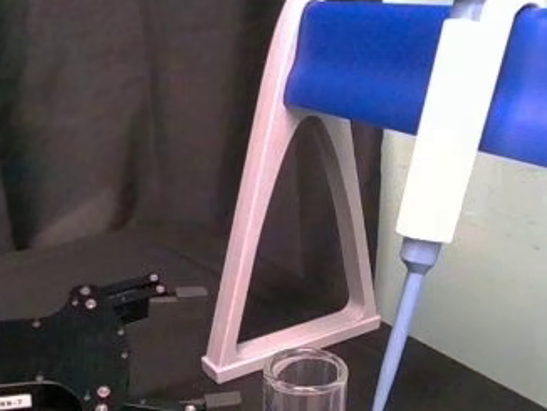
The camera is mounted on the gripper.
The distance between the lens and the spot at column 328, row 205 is 91.5 cm.
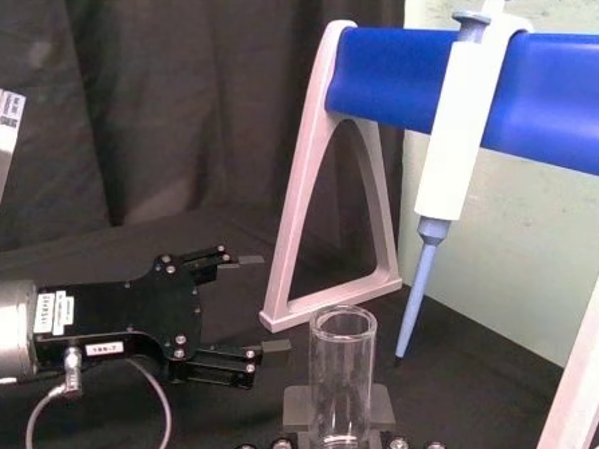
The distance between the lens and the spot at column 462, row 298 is 91.7 cm.
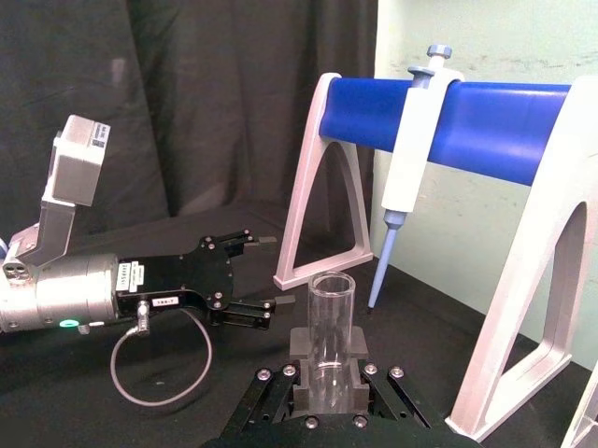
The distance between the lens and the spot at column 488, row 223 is 73.0 cm.
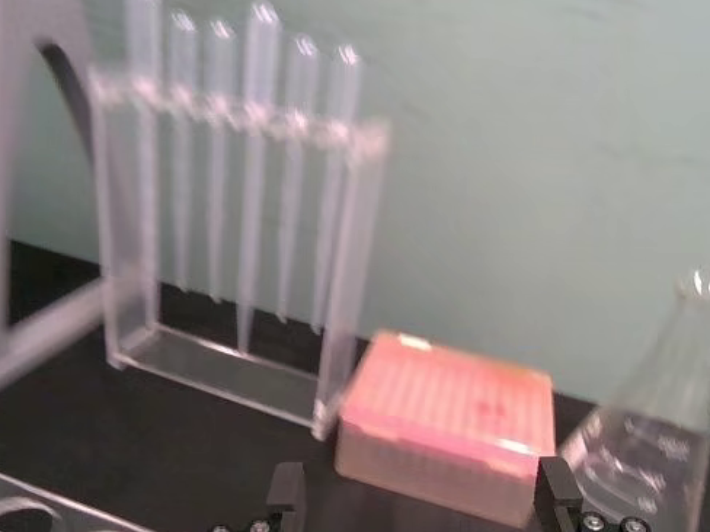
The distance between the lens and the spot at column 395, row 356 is 34.5 cm.
